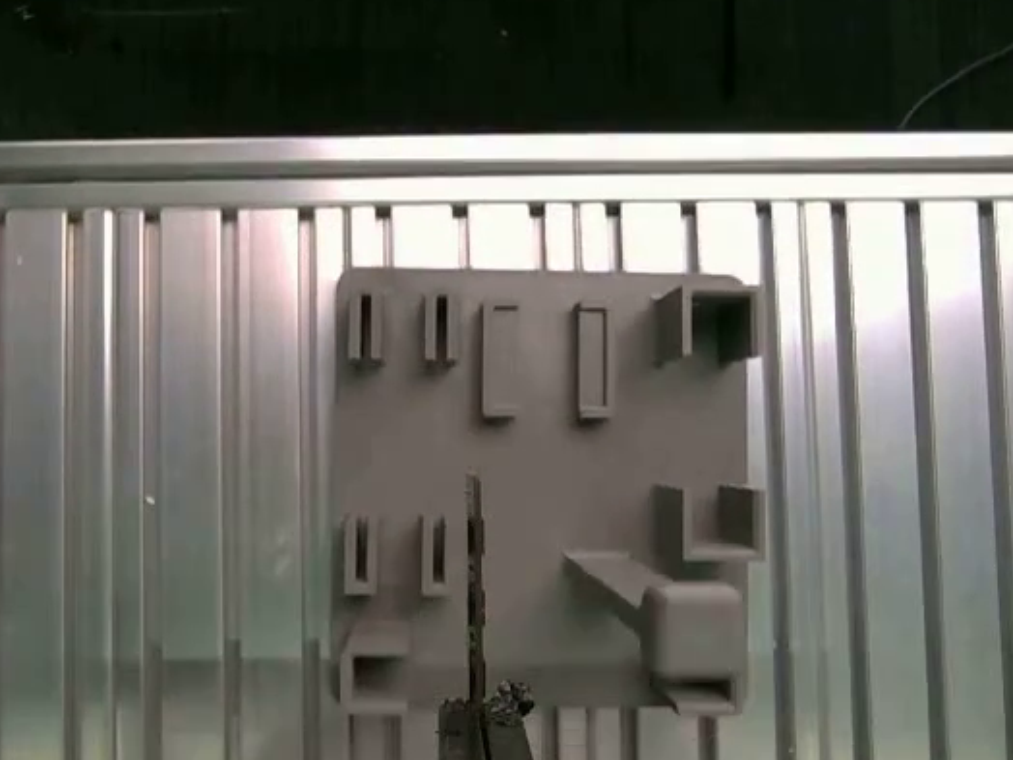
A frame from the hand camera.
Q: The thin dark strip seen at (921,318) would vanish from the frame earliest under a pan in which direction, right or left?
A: Left.
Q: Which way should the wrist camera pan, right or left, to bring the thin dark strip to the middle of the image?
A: Right.
